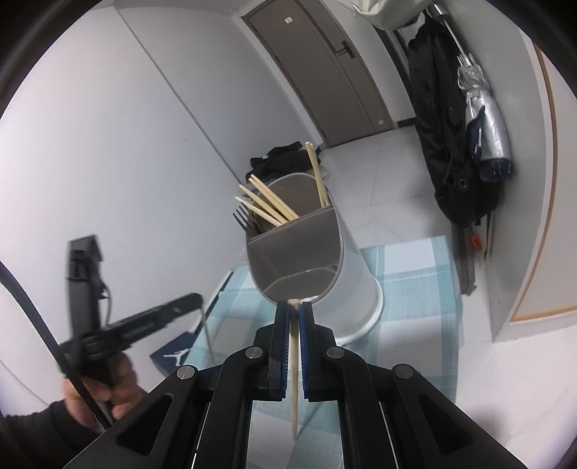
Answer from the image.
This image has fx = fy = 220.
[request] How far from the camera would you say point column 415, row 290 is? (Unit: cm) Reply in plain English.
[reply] Point column 415, row 290 sits 25.3 centimetres from the camera.
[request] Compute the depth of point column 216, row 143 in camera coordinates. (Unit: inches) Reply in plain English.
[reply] In camera coordinates, point column 216, row 143 has a depth of 50.7 inches.
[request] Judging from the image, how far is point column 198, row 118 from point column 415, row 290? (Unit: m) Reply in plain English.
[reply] The vector from point column 198, row 118 to point column 415, row 290 has a length of 1.512 metres.
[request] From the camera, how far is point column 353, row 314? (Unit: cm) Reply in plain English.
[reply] Point column 353, row 314 sits 22.7 centimetres from the camera.
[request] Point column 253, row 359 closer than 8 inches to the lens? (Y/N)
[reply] Y
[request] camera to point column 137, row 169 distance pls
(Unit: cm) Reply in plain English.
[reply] In this image, the depth of point column 137, row 169 is roughly 86.5 centimetres.
